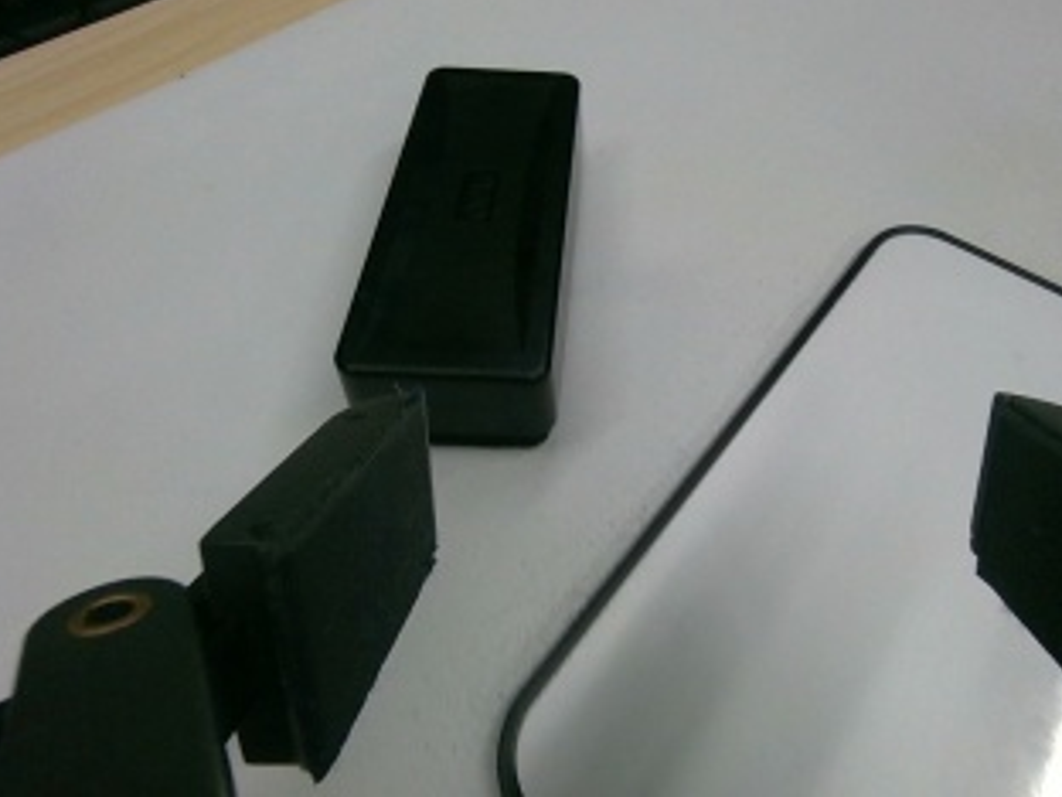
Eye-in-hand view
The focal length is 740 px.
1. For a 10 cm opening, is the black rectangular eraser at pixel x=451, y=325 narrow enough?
Yep
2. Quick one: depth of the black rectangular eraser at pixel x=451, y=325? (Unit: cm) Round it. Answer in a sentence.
Along the camera's viewing axis, the black rectangular eraser at pixel x=451, y=325 is 18 cm out.
